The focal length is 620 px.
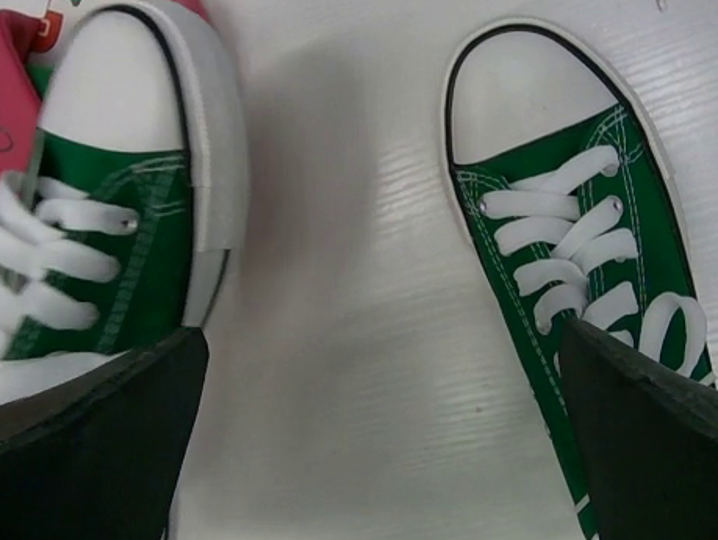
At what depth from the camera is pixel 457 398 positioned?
12.28 inches

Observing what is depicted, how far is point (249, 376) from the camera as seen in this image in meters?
0.35

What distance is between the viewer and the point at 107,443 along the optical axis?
0.339 feet

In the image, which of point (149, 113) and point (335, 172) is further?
point (335, 172)

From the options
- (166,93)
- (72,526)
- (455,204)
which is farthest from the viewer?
(455,204)

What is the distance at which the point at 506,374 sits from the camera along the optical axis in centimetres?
30.3

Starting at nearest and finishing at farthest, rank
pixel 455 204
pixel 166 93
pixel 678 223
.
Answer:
pixel 166 93, pixel 678 223, pixel 455 204

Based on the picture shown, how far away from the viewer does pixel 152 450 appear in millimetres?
120

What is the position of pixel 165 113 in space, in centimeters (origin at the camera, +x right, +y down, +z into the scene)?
(-6.5, -5.3, 21.3)

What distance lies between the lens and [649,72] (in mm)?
268

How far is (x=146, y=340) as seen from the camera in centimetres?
22.9

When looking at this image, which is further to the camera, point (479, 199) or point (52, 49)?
point (52, 49)

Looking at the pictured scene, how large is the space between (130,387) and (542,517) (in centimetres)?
25.5

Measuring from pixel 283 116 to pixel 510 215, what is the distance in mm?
143

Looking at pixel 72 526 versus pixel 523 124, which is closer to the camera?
pixel 72 526

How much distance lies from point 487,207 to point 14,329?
0.18 m

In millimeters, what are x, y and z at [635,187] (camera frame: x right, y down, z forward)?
(112, -34, 242)

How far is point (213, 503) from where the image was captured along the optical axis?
0.36 m

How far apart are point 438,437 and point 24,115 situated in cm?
24.7

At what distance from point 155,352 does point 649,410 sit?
91 mm

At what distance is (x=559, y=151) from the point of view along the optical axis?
24.2 cm

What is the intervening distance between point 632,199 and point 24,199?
0.743ft

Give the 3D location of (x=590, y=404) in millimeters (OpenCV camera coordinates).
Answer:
(47, 27, 123)
